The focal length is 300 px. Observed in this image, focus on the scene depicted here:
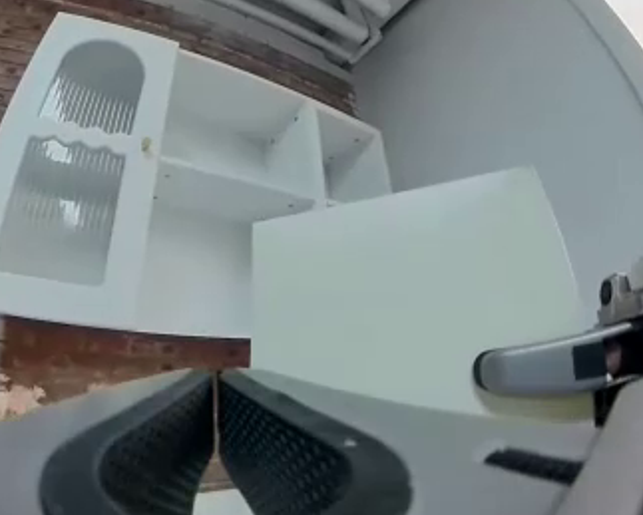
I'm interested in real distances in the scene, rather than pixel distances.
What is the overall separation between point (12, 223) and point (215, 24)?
1282mm

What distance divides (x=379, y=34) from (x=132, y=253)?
1480 millimetres

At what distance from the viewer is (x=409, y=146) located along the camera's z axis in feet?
4.391

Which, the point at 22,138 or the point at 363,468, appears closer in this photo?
the point at 363,468

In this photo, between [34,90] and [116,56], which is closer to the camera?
[34,90]

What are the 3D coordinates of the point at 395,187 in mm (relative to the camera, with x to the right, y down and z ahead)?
(337, -305, 1377)

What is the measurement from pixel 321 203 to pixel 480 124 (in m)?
0.805

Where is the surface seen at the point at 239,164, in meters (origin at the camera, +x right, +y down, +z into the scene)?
(-0.249, -0.299, 0.901)

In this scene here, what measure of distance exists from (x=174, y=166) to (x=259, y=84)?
14.83 inches

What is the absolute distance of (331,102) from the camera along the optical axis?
1.435 m

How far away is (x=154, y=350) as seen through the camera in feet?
2.248

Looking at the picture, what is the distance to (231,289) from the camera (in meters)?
0.790

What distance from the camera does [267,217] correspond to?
2.699ft

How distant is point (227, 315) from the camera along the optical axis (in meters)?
0.769

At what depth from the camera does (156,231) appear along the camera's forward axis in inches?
26.48

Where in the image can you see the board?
(417, 289)

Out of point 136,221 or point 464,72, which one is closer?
point 136,221

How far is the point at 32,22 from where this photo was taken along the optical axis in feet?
1.727
